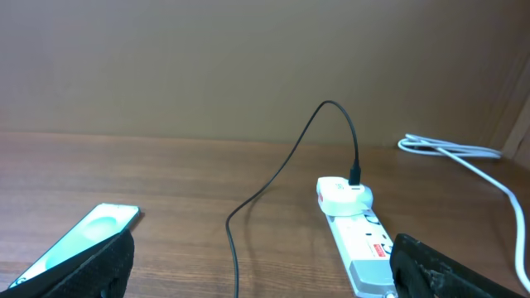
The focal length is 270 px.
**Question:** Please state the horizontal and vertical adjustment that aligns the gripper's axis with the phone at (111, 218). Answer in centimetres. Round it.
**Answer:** Left by 21 cm and down by 17 cm.

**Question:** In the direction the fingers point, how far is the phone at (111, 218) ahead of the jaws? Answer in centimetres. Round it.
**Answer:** 22 cm.

